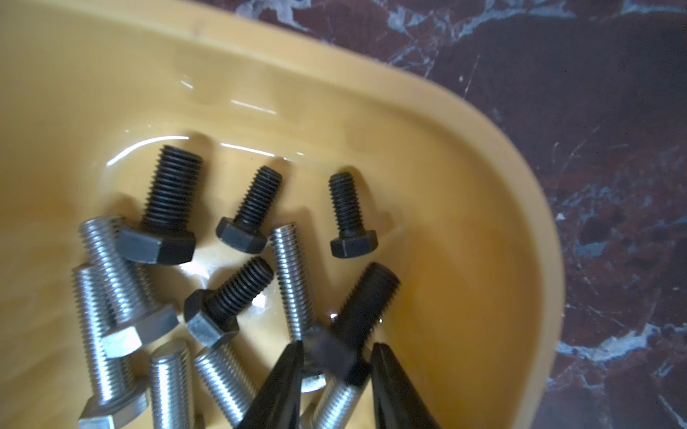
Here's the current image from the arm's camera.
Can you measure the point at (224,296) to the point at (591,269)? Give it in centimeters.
18.5
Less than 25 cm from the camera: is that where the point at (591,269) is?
yes
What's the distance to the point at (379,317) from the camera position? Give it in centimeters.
9.7
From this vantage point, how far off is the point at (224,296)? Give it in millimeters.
99
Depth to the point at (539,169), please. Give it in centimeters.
11.7
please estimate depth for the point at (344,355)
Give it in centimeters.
9.1
